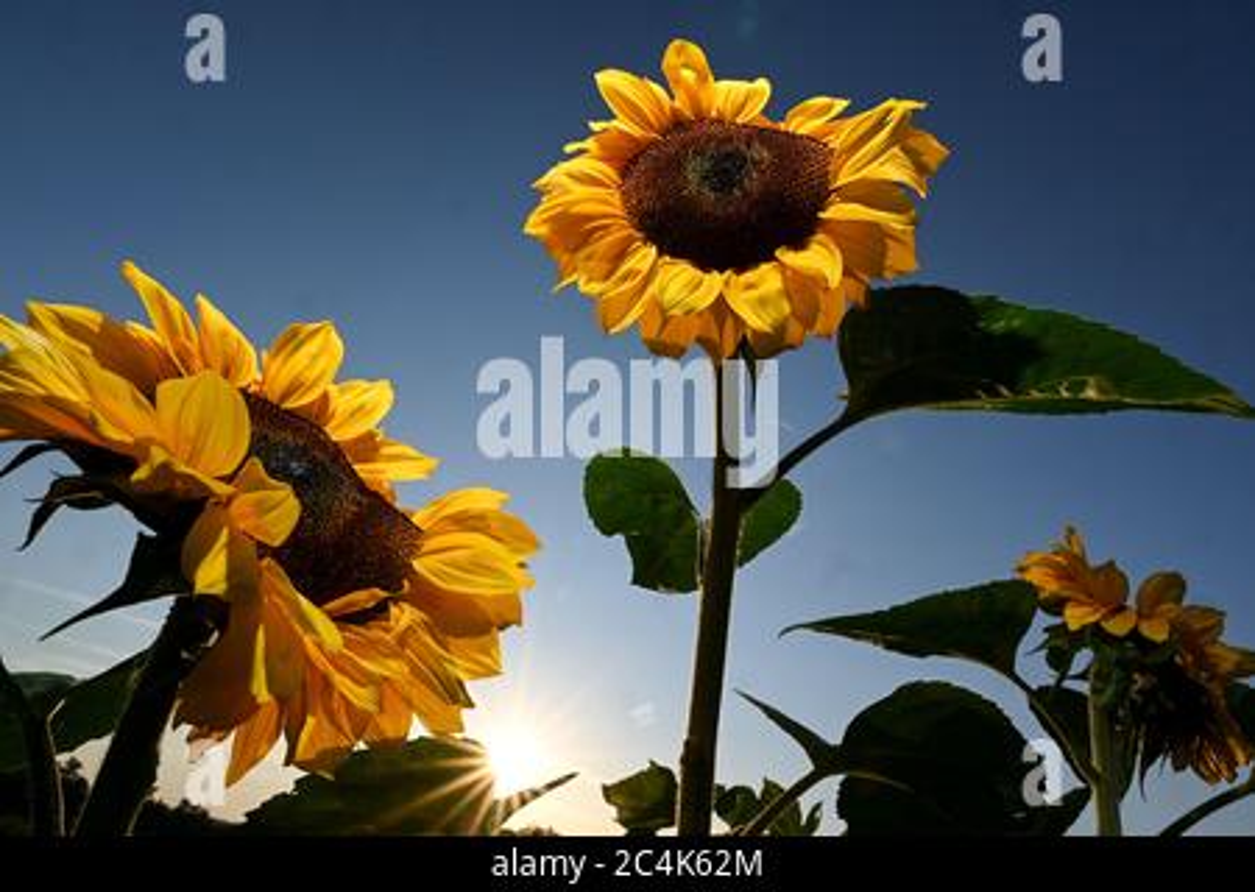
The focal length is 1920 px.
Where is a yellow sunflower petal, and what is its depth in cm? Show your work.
Position in the image: (204, 422)
Opposite edges: (174, 380), (232, 469)
Size in the image = sqrt((232 - 174)**2 + (469 - 380)**2) = 106 px
Real size ~ 3.6 cm
Distance from the camera = focal length * real size / size in the image = 1920 * 3.6 / 106 = 65.2 cm
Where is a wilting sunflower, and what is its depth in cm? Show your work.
Position in the image: (734, 207)
Opposite edges: (528, 218), (924, 190)
Size in the image = sqrt((924 - 528)**2 + (218 - 190)**2) = 397 px
Real size ~ 19.4 cm
Distance from the camera = focal length * real size / size in the image = 1920 * 19.4 / 397 = 93.8 cm
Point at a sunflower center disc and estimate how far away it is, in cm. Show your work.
Position in the image: (726, 193)
Opposite edges: (623, 199), (826, 188)
Size in the image = sqrt((826 - 623)**2 + (199 - 188)**2) = 203 px
Real size ~ 10.2 cm
Distance from the camera = focal length * real size / size in the image = 1920 * 10.2 / 203 = 96.5 cm
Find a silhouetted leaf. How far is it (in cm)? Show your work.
Position in the image: (946, 625)
Opposite edges: (790, 628), (1030, 620)
Size in the image = sqrt((1030 - 790)**2 + (628 - 620)**2) = 240 px
Real size ~ 12.8 cm
Distance from the camera = focal length * real size / size in the image = 1920 * 12.8 / 240 = 102.4 cm
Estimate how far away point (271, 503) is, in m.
0.636
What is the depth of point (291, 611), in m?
0.647
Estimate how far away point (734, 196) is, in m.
0.947
